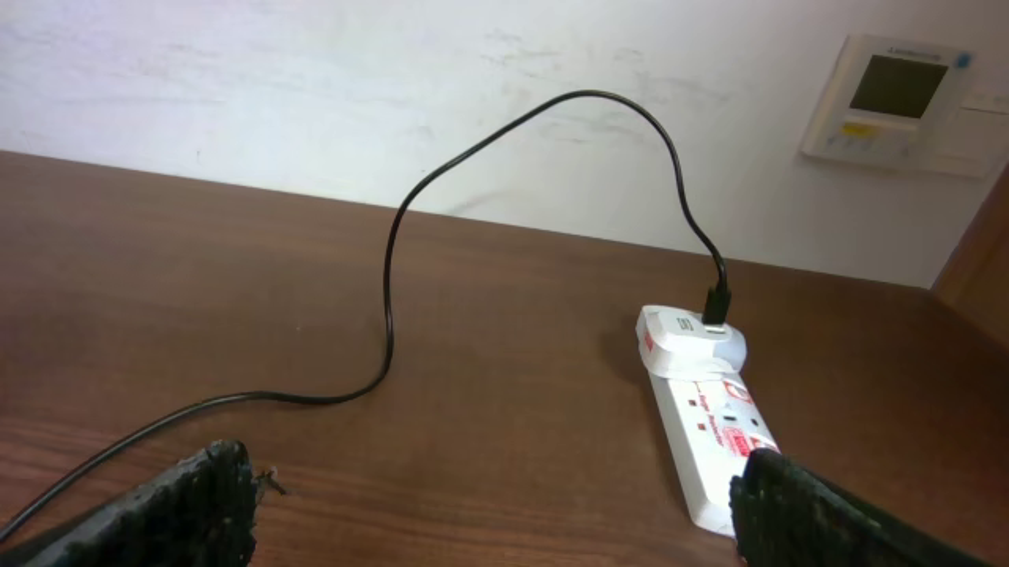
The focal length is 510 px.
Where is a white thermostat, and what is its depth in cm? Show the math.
Position in the image: (899, 84)
Opposite edges: (824, 92), (953, 113)
Span in pixels = √((953 − 824)² + (113 − 92)²) = 131 px
Real span ≈ 14.3 cm
Depth = focal length × real span / span in pixels = 510 × 14.3 / 131 = 55.7 cm
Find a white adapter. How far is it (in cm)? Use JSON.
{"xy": [691, 353], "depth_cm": 35.7}
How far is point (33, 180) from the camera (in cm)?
54.4
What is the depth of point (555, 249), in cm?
58.5
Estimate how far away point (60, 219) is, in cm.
48.1
